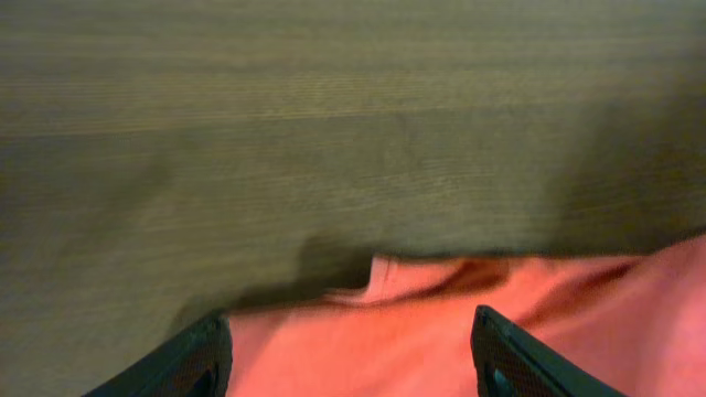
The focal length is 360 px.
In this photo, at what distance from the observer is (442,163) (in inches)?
10.06

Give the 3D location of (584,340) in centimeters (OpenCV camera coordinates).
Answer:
(15.7, 9.7, 24.4)

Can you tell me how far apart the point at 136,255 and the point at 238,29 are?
0.529 ft

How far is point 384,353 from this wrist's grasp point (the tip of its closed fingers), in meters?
0.129

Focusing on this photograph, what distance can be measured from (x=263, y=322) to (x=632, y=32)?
424mm

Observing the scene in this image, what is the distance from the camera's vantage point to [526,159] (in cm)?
27.5

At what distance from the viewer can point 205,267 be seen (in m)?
0.201

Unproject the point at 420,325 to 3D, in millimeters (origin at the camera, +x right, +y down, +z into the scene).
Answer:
(40, 76, 215)

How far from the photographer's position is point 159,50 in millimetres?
227

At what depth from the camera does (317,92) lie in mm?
247

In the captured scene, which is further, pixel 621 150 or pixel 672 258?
pixel 621 150

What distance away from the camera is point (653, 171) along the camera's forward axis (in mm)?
305

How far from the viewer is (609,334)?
0.816ft

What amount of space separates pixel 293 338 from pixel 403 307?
66mm

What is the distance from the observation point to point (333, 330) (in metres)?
0.203

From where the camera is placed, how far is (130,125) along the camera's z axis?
0.211 m

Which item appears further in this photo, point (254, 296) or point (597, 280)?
point (597, 280)

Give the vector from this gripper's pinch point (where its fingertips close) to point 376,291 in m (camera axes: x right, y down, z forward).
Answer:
(0.014, 0.022, 0.119)

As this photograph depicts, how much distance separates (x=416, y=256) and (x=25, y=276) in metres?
0.213

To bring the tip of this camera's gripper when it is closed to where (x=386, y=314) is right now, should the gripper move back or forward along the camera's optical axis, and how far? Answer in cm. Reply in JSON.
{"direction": "forward", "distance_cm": 11.7}

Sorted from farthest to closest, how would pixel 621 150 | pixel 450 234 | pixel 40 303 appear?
pixel 621 150
pixel 450 234
pixel 40 303

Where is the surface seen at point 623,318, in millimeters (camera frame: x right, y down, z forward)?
(192, 85, 253)

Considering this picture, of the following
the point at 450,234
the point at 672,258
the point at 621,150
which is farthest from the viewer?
the point at 621,150

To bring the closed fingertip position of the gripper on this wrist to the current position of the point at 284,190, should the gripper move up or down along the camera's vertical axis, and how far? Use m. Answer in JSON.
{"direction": "up", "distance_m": 0.039}

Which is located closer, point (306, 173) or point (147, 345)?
point (147, 345)

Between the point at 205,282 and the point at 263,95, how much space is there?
0.405 ft

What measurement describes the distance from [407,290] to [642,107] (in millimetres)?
287
